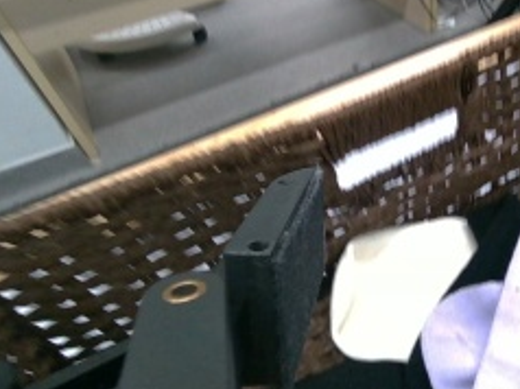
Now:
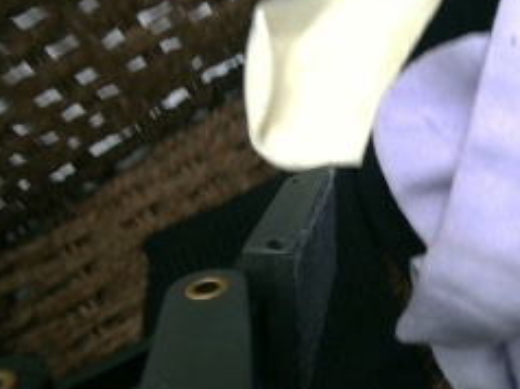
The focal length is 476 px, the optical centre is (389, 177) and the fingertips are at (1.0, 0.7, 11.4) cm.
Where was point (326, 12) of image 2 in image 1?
[391, 250]
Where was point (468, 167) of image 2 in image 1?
[486, 370]
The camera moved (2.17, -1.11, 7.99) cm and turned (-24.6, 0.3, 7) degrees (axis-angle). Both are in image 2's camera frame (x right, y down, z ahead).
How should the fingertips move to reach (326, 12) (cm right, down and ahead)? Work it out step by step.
Match in image 1: (391, 250)
Lens distortion: small
Corrected for the turn = (391, 250) rotated by (24.6, -0.3, -7) degrees = (385, 41)
Shift in x = 385 - 326 = 59 px
Pixels from centre = 385 - 389 = -4 px
Depth = (focal length * move right - pixels from centre * move ahead) / shift = (476 * 2.17 - (-4) * 7.99) / 59 = (1032.92 - (-31.96)) / 59 = 1064.88 / 59 = 18.0 cm
Right of the camera = (x - centre x) * depth / focal length = (326 - 389) * 18.0 / 476 = -2.4 cm
Down from the camera = (y - centre y) * depth / focal length = (12 - 177) * 18.0 / 476 = -6.2 cm
From the fingertips = (right, down, depth) - fingertips = (-2.4, -6.2, 18.0) - (1.0, 0.7, 11.4) = (-3.4, -6.9, 6.6) cm
If I closed now, would that point be between the fingertips? no
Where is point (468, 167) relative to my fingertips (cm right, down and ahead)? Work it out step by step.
Match in image 1: (486, 370)
Lens distortion: small, but the point shifts too little to triangulate reliably
Estimated depth: about 13.0 cm
Right of the camera = (x - centre x) * depth / focal length = (468 - 389) * 13.0 / 476 = 2.2 cm
Down from the camera = (y - centre y) * depth / focal length = (167 - 177) * 13.0 / 476 = -0.3 cm
From the fingertips = (right, down, depth) - fingertips = (2.2, -0.3, 13.0) - (1.0, 0.7, 11.4) = (1.2, -1.0, 1.6) cm
If I closed now, would that point be between the fingertips? no
